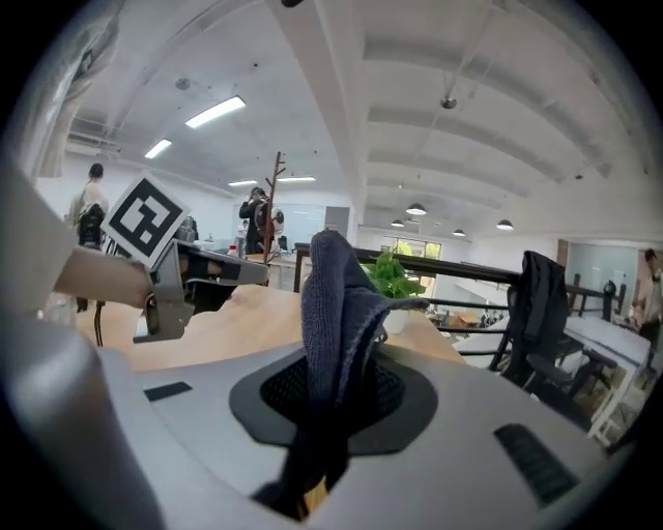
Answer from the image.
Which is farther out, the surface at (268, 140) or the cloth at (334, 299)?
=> The surface at (268, 140) is the more distant one.
